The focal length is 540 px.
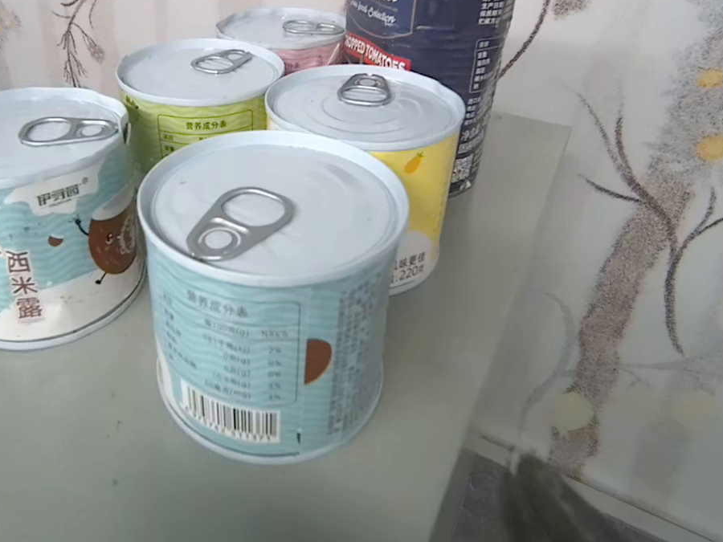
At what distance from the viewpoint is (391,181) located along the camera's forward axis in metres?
0.162

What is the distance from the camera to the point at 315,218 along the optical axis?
147mm

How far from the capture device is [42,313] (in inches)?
6.64

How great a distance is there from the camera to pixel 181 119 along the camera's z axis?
0.202 meters

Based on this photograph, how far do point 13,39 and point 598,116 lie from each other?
0.680 m

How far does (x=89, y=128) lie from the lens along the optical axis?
17.2cm

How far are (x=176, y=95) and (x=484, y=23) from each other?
131mm

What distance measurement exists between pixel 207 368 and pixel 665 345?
19.57 inches

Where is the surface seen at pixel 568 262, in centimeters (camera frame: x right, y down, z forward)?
(17.4, -1.2, 53.5)

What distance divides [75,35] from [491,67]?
0.553m

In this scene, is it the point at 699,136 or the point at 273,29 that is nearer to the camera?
the point at 273,29

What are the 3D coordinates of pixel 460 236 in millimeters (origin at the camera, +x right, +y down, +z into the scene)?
(41, -16, 257)

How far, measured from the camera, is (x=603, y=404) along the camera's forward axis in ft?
1.946

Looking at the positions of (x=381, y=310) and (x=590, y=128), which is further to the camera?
(x=590, y=128)

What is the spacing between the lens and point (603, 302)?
543 millimetres

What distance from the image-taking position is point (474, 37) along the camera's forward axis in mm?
233

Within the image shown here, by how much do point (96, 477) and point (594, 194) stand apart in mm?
451

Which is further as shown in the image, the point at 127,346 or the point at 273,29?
the point at 273,29

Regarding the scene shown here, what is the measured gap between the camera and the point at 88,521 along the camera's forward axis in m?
0.138

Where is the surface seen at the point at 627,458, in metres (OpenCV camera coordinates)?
(0.239, 0.158, 0.611)

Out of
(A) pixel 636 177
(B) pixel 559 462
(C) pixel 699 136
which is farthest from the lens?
(B) pixel 559 462

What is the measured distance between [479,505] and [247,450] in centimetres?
46.0

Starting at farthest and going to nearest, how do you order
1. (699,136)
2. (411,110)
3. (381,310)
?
(699,136)
(411,110)
(381,310)
